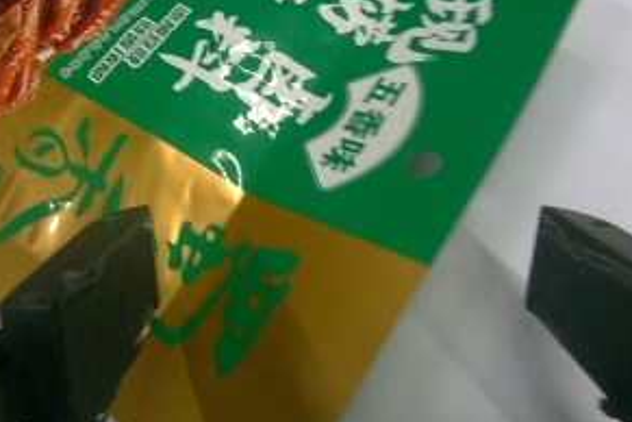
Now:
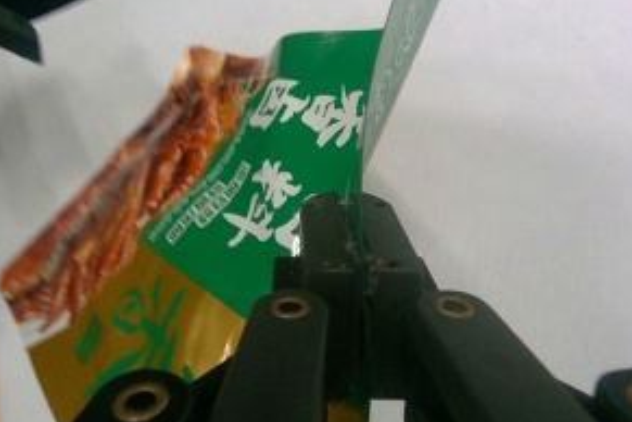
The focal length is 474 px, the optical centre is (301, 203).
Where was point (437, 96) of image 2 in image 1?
out of view
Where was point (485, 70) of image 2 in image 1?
out of view
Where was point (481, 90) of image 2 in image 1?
out of view
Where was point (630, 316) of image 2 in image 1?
[581, 75]
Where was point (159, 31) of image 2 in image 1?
out of view
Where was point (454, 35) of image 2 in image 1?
out of view
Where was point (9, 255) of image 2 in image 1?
out of view
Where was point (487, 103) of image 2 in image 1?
out of view
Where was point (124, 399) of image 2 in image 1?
on the gripper
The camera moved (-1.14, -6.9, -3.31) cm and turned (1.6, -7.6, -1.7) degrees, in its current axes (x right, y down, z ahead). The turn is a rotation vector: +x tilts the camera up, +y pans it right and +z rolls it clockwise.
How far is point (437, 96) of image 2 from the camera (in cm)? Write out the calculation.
Match in image 1: out of view, so can't triangulate
Depth by eye: about 22.6 cm
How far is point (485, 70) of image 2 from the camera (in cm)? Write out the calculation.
Match in image 1: out of view, so can't triangulate
Depth by eye: about 22.7 cm
